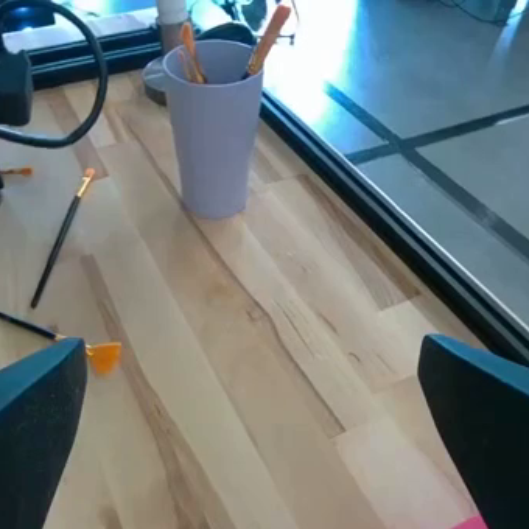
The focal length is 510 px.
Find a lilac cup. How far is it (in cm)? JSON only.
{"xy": [220, 126], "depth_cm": 37.5}
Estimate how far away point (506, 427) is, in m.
0.08
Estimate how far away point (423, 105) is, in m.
2.25
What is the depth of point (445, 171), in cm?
192.0
